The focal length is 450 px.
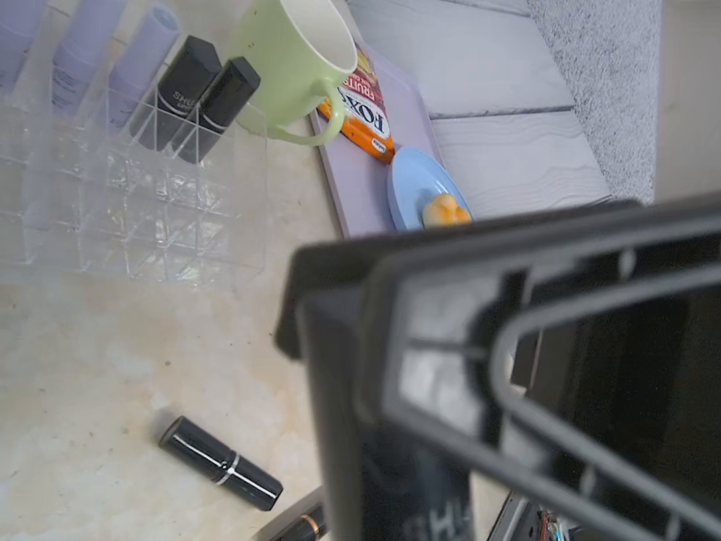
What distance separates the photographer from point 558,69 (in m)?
0.65

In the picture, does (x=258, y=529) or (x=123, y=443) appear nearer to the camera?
(x=123, y=443)

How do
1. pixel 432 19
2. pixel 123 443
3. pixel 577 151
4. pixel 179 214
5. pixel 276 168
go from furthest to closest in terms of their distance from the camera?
pixel 432 19, pixel 577 151, pixel 276 168, pixel 179 214, pixel 123 443

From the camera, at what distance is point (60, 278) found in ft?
0.88

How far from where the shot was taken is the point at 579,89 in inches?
25.06

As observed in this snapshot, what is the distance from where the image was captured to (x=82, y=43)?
0.25m

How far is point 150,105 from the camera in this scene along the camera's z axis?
28.9 centimetres

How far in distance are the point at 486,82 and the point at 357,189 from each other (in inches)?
12.37

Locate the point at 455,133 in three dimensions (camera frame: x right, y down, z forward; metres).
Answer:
(0.155, -0.196, 0.718)

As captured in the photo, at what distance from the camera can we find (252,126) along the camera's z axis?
0.43m

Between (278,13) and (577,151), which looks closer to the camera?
(278,13)

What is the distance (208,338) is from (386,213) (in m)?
0.28

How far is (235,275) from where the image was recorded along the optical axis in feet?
1.16

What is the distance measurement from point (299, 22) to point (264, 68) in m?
0.07

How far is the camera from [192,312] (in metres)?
0.31

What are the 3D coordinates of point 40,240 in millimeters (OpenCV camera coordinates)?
(-170, -12, 271)

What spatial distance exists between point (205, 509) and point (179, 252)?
6.25 inches
